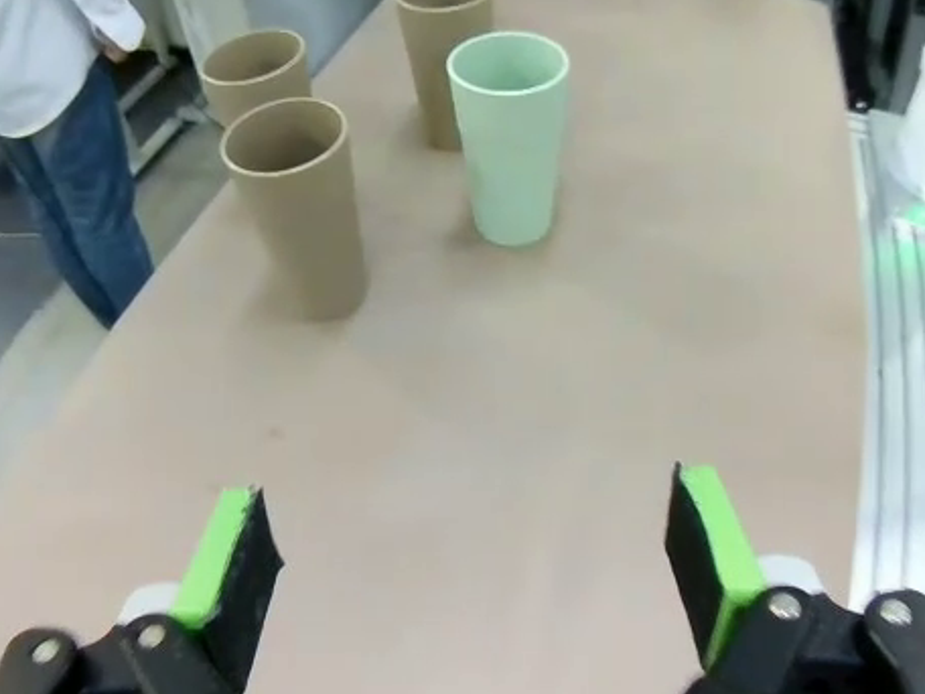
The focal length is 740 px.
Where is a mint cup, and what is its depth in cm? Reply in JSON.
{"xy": [512, 167], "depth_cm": 54.6}
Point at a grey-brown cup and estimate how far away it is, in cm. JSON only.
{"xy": [431, 21], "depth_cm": 60.2}
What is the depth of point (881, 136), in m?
0.86
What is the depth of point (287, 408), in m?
0.53
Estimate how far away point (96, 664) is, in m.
0.09
